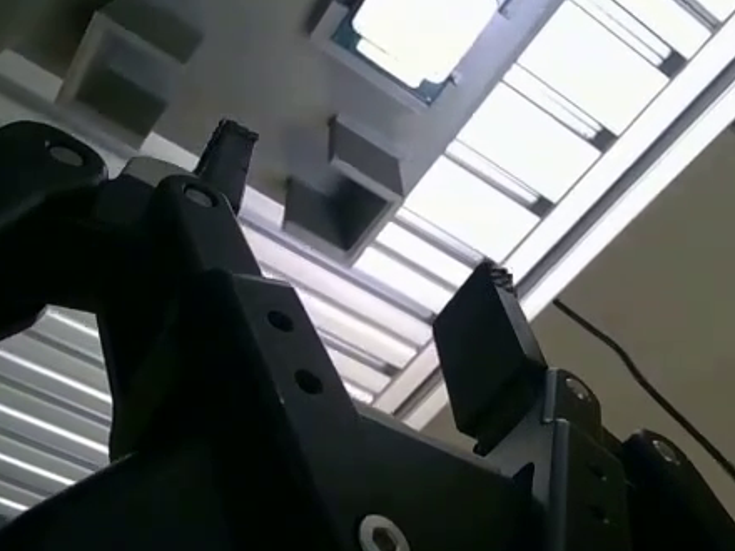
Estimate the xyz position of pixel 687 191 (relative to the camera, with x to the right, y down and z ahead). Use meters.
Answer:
(0.579, -0.154, 1.212)

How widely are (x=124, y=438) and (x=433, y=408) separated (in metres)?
0.297

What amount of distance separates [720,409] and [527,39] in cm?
152.1

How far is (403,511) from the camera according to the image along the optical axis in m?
0.068

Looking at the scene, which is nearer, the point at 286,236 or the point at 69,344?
the point at 286,236

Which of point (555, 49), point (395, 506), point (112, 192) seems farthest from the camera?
point (555, 49)

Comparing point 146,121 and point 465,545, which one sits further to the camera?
point 146,121

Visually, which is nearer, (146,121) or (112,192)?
(112,192)

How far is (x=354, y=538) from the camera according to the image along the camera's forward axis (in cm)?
6.1

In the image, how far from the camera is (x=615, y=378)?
4.843 ft

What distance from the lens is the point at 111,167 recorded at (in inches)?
11.23

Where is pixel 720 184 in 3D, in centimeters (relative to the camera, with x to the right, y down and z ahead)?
(63.5, -16.5, 120.5)

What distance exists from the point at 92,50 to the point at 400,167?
131 millimetres

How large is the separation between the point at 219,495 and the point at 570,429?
5.5 cm

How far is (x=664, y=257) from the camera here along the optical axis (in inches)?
50.86

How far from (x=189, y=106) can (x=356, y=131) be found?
6.9 cm

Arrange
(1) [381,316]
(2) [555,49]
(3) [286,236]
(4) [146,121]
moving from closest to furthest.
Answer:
1. (4) [146,121]
2. (2) [555,49]
3. (3) [286,236]
4. (1) [381,316]

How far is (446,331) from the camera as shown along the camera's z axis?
153 millimetres

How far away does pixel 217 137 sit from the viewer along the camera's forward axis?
13.3cm

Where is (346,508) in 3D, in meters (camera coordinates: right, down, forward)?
(-0.002, 0.022, 0.064)

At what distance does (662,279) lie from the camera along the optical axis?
1.320m

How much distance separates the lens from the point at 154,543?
0.062 m

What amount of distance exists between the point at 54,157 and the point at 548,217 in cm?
25.2
